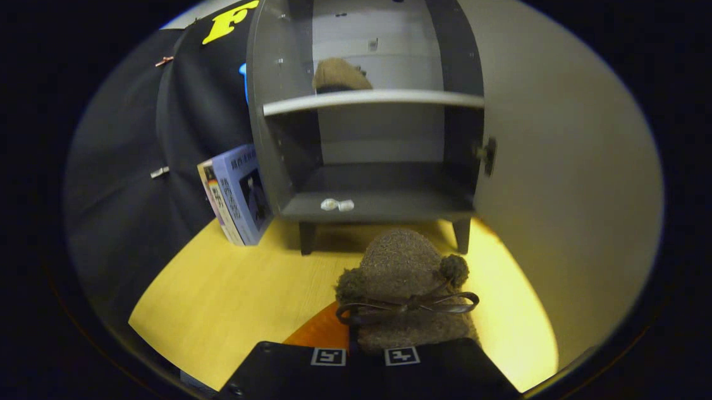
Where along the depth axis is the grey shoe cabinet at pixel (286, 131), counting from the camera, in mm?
Roughly 344 millimeters.
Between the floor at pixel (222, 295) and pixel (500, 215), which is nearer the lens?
Pixel (500, 215).
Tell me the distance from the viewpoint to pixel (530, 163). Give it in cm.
Roughly 15.8 centimeters.
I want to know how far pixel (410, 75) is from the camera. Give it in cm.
Roughly 41.9 centimeters.
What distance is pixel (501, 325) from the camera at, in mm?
Roughly 194 millimeters.
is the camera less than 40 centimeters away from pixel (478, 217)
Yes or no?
Yes.
